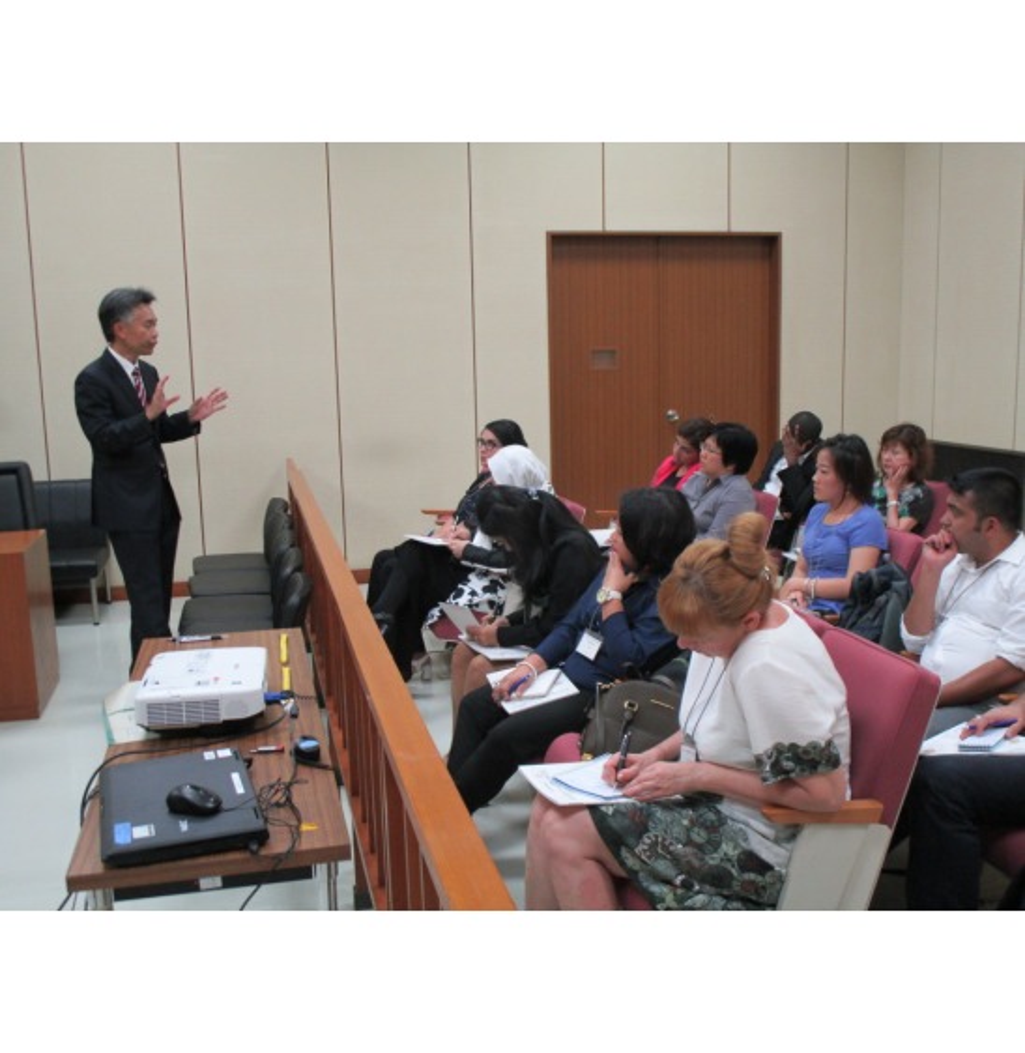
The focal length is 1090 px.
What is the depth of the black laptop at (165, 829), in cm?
200.8
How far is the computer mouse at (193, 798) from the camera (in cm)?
199.2
